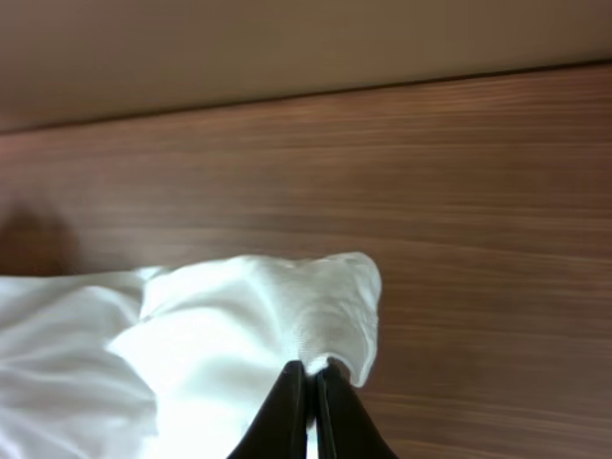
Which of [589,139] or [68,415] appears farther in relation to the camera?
[68,415]

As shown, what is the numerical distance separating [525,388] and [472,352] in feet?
0.116

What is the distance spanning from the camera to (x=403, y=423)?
0.840ft

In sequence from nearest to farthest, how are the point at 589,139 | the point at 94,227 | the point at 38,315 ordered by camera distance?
the point at 589,139
the point at 38,315
the point at 94,227

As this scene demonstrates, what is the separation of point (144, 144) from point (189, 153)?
0.045 meters

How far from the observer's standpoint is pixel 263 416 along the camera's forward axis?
0.066m

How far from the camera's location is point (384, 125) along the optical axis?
0.297 m

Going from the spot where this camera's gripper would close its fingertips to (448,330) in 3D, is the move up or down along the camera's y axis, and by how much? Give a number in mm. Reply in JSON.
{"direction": "down", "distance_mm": 30}

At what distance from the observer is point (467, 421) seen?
24.6cm

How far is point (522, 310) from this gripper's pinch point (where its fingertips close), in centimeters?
20.3

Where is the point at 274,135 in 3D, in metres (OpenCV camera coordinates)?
(-0.024, -0.072, 0.320)

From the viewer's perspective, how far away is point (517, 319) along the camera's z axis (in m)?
0.250

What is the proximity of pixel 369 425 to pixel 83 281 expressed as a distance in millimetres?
333

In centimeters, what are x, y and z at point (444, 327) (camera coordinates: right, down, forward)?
(8.8, 6.2, 26.0)

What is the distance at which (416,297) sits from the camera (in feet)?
0.882

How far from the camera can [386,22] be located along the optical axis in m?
0.230

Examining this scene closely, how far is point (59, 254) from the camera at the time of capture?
0.353 meters

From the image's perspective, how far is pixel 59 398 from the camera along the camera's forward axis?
288 mm

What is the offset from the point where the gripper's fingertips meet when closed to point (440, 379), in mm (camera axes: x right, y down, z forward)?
(81, 59, 160)

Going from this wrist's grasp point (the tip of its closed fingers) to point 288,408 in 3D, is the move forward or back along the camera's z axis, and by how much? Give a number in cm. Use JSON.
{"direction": "back", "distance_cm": 2.6}

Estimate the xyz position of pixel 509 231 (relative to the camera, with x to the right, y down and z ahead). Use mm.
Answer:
(131, 1, 261)

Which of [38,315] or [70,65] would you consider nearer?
[70,65]

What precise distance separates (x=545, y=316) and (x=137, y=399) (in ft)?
0.889

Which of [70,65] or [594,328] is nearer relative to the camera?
[594,328]

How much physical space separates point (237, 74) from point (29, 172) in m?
0.229

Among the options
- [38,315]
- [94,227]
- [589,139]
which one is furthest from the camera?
[94,227]

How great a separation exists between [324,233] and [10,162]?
30.9cm
